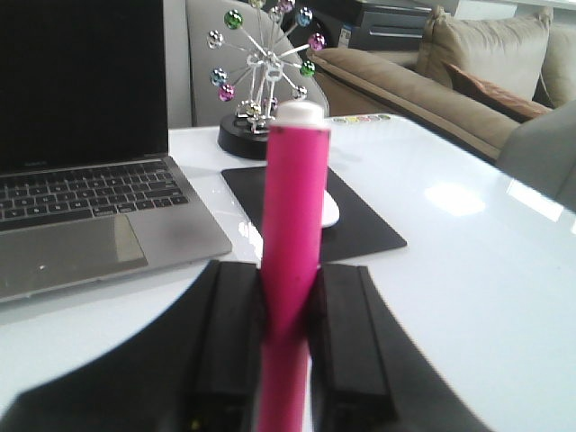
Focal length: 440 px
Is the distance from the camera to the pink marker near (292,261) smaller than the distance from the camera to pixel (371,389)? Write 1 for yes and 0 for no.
0
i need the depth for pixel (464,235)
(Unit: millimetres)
~552 mm.
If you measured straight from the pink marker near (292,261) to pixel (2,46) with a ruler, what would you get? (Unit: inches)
~19.0 in.
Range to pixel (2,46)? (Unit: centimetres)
~45.0 cm.
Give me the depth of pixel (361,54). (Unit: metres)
~1.600 m.
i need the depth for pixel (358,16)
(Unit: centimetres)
~177.0 cm.
